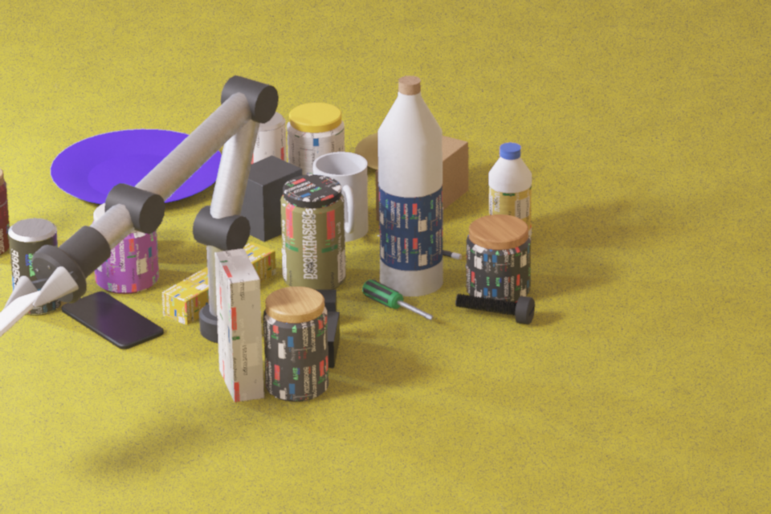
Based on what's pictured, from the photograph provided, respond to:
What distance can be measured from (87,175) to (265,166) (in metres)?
0.326

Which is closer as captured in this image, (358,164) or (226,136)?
(226,136)

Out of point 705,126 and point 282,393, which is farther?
point 705,126

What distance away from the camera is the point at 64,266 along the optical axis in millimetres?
4143

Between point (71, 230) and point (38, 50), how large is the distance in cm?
65.0

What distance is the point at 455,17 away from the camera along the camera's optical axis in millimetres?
5473

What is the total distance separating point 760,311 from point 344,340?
0.577 m

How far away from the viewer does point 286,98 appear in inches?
204.79

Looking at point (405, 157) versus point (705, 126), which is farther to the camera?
point (705, 126)

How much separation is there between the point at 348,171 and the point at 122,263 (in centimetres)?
38.8

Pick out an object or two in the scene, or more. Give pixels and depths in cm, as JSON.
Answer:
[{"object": "jar", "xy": [499, 258], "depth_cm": 455.2}]

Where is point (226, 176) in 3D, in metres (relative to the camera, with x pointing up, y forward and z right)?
(0.108, 4.430, -0.213)

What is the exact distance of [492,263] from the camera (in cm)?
455.7

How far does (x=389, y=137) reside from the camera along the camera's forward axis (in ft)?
14.831

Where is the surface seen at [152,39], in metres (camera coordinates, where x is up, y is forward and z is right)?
(0.354, 5.408, -0.381)

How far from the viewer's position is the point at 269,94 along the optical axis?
14.489ft

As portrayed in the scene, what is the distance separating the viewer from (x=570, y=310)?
4577 millimetres

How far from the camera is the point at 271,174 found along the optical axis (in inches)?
187.29
